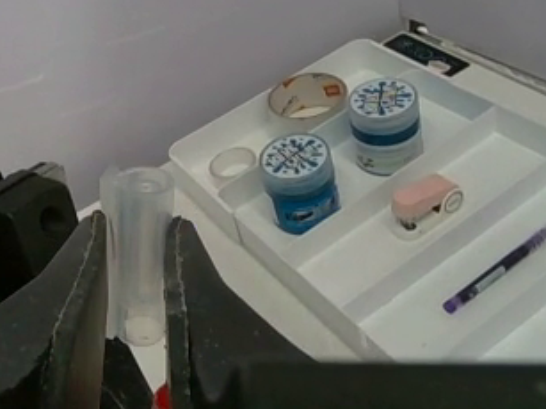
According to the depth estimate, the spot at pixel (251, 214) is 683 millimeters from the camera.
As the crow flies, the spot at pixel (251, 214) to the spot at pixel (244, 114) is 133 millimeters.
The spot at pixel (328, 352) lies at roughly 562 millimeters from the camera.
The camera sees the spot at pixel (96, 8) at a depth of 682 millimeters.
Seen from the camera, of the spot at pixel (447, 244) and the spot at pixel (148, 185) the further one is the spot at pixel (447, 244).
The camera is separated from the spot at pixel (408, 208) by 609 millimeters.
